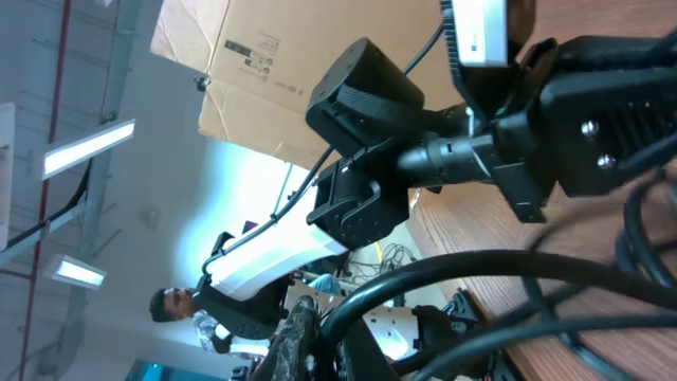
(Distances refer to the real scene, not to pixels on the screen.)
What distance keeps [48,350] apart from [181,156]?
140.66 inches

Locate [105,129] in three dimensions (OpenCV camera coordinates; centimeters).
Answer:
(-232.0, -59.1, 343.6)

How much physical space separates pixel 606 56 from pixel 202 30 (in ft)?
3.033

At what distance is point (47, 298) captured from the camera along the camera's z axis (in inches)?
179.08

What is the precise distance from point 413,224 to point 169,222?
405.8 centimetres

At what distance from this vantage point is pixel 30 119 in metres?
3.417

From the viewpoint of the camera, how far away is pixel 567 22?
673 mm

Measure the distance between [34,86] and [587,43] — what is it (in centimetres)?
454.5

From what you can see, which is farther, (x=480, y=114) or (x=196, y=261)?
(x=196, y=261)

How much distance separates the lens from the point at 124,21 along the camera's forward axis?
3494mm

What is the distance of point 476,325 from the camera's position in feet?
1.973

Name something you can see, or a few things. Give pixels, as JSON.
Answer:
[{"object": "cable", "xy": [508, 266]}, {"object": "person", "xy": [175, 307]}]

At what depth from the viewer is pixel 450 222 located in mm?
837

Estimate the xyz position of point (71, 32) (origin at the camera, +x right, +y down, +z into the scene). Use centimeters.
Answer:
(-266.2, -157.2, 343.4)

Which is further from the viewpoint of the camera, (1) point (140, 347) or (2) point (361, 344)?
(1) point (140, 347)

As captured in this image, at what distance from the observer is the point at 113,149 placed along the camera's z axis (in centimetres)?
399.6

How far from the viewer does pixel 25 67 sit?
323.2cm

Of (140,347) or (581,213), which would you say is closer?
(581,213)
